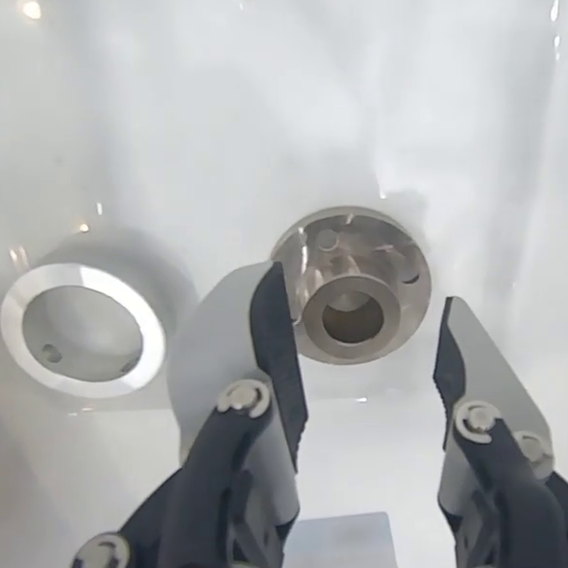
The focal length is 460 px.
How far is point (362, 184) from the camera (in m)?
0.15
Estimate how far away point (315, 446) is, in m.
0.19
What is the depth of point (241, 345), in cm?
10.4
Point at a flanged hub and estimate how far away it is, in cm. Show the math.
Location: (352, 284)
Edge pixels: (333, 208), (378, 357)
Span in pixels = √((378 − 333)² + (357 − 208)²) = 156 px
Real span ≈ 4.9 cm
Depth = focal length × real span ÷ span in pixels = 460 × 4.9 ÷ 156 = 14.4 cm
